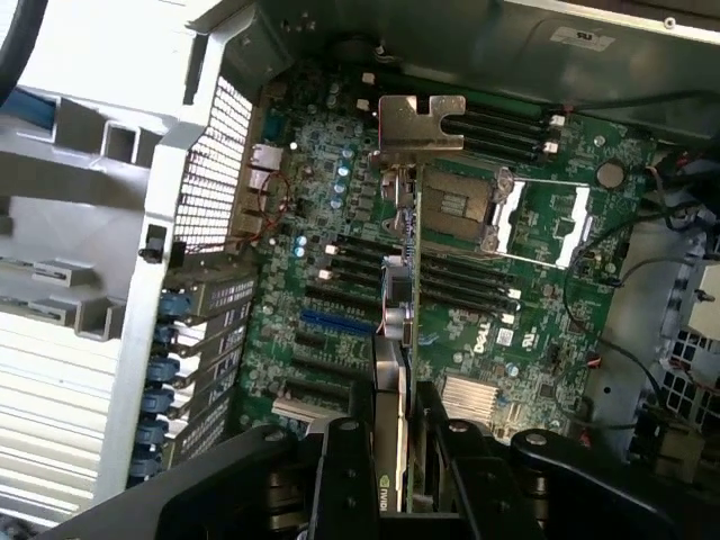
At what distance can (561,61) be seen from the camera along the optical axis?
0.884ft

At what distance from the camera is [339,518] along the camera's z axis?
0.073 m

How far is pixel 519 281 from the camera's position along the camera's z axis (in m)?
0.353

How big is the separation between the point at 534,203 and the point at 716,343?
0.161 m

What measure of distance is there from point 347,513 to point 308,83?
0.345 meters

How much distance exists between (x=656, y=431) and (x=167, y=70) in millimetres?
477

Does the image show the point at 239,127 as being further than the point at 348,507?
Yes

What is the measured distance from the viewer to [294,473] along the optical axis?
98mm

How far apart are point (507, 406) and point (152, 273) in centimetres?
28.8

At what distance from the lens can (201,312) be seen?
271 mm

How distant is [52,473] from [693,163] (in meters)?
0.627

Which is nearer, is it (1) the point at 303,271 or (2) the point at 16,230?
(1) the point at 303,271

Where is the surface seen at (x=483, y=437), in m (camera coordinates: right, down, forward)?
(0.030, 0.039, 0.106)

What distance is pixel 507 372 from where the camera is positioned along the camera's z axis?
36.1 cm

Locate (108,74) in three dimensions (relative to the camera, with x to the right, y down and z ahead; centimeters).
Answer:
(-22.4, -17.9, 39.2)

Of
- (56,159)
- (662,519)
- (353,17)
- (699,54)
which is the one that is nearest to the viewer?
(662,519)

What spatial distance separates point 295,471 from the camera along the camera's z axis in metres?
0.098

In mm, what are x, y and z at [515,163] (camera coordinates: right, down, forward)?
(123, -88, 348)

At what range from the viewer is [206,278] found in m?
0.276

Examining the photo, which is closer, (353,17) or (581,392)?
(353,17)

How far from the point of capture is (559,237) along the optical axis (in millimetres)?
349

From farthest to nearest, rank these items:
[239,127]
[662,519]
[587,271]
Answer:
1. [587,271]
2. [239,127]
3. [662,519]

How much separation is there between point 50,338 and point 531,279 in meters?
0.437
